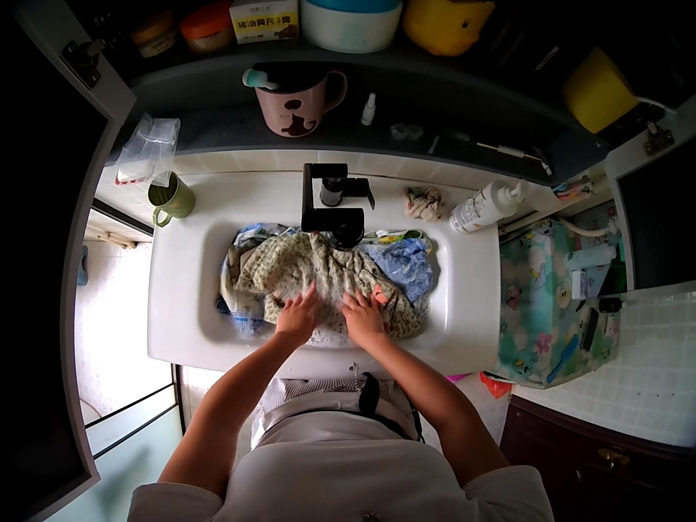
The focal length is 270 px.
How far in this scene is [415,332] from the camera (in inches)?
24.56

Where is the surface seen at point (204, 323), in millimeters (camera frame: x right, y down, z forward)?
(-331, 147, 543)

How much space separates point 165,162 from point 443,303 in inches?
30.25

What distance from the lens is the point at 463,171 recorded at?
0.540 meters

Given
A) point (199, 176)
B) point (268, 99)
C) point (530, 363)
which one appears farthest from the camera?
point (530, 363)

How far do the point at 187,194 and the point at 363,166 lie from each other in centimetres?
40.3

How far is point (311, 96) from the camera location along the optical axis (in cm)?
27.5

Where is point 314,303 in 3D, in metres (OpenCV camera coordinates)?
(-0.075, 0.097, 0.604)

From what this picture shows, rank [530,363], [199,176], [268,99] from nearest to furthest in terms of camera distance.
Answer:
[268,99] → [199,176] → [530,363]

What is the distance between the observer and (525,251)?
80.1cm

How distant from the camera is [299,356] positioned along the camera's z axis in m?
0.547

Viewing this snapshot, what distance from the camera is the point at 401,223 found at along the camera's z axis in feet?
2.021

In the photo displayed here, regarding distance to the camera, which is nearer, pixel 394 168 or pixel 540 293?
pixel 394 168

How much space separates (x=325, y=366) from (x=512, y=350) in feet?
2.354

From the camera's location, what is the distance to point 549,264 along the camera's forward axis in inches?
26.89

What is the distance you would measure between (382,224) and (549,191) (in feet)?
1.412

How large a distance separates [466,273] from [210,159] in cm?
67.4

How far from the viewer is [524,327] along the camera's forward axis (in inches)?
30.26

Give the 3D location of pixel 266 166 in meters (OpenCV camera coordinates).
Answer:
(-0.186, -0.219, 0.571)

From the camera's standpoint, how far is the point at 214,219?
573 millimetres

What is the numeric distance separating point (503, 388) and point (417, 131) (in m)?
1.679

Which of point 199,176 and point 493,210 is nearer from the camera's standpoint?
point 493,210

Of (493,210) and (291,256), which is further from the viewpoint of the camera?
(291,256)
